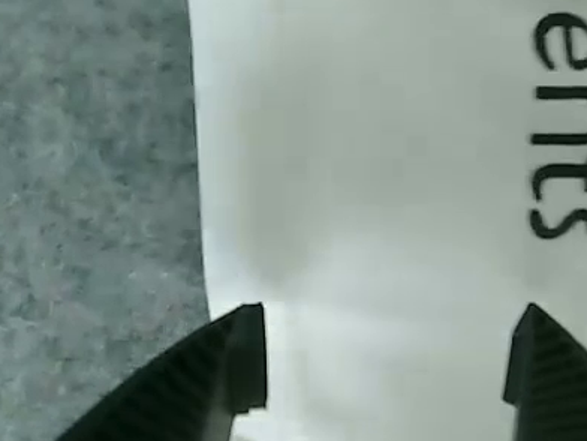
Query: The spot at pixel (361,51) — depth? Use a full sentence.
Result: The picture puts the spot at pixel (361,51) at a depth of 15.2 cm.
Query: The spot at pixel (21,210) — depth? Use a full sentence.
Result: The picture puts the spot at pixel (21,210) at a depth of 15.6 cm.
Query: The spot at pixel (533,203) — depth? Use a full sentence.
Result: The picture puts the spot at pixel (533,203) at a depth of 16.2 cm.
